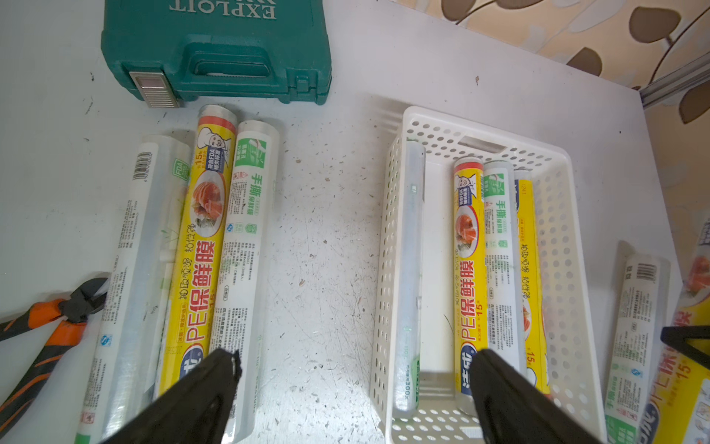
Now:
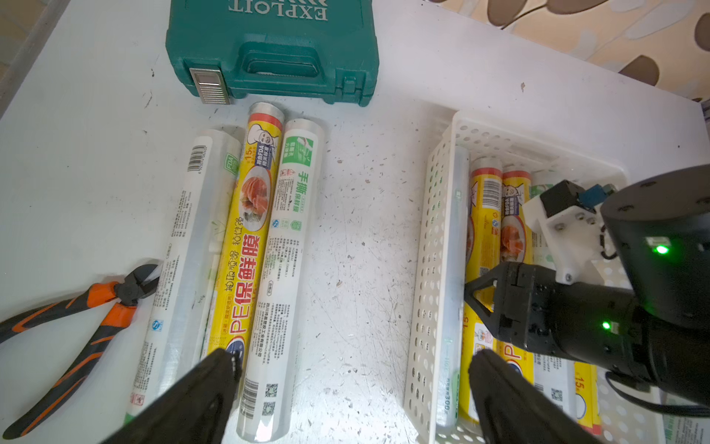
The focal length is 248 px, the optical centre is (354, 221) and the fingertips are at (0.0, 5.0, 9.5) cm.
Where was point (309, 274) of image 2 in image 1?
[271, 276]
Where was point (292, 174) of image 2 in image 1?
[245, 176]
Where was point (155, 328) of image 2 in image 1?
[103, 344]
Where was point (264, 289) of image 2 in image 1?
[221, 294]
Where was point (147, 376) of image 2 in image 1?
[97, 393]
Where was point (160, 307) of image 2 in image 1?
[109, 322]
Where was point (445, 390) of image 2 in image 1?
[405, 377]
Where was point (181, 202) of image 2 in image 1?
[127, 212]
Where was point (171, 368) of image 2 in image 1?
[124, 382]
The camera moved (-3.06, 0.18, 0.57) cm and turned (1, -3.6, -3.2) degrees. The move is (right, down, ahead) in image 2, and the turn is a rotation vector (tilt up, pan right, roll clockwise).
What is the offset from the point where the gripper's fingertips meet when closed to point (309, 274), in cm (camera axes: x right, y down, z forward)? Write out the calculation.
Match in image 1: (271, 276)
Lens distortion: small
Without the rotation = (271, 276) rotated by (-1, 3.6, 3.2) degrees = (285, 275)
Parallax in x = 285 - 309 = -24 px
Pixels from centre = 285 - 354 = -69 px
Depth = (focal length * move right - pixels from centre * move ahead) / parallax = (248 * (-3.06) - (-69) * 0.57) / (-24) = (-758.88 - (-39.33)) / (-24) = -719.55 / (-24) = 30.0 cm
Right of the camera ~ -5.4 cm
Down from the camera ~ 6.1 cm
Offset = (right, down, depth) - fingertips = (-5.4, 6.1, 30.0) - (0.0, 5.0, 9.5) = (-5.4, 1.1, 20.5) cm
Would the fingertips close on that exact spot? no
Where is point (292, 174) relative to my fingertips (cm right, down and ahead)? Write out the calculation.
Match in image 1: (245, 176)
Lens distortion: small
Without the rotation = (245, 176) rotated by (-1, 3.6, 3.2) degrees = (266, 176)
Parallax in x = 266 - 292 = -26 px
Pixels from centre = 266 - 354 = -88 px
Depth = (focal length * move right - pixels from centre * move ahead) / parallax = (248 * (-3.06) - (-88) * 0.57) / (-26) = (-758.88 - (-50.16)) / (-26) = -708.72 / (-26) = 27.3 cm
Right of the camera ~ -6.8 cm
Down from the camera ~ -4.9 cm
Offset = (right, down, depth) - fingertips = (-6.8, -4.9, 27.3) - (0.0, 5.0, 9.5) = (-6.8, -9.9, 17.8) cm
Would the fingertips close on that exact spot? no
